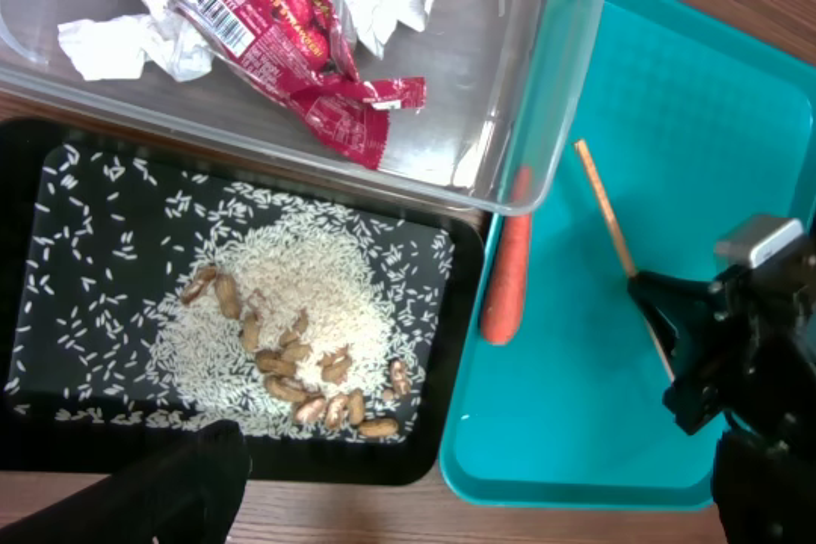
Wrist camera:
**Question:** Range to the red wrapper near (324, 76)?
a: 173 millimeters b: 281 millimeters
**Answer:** b

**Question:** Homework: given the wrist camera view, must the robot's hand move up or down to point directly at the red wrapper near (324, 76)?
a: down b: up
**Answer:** b

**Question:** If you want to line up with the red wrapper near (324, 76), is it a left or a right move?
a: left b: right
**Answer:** a

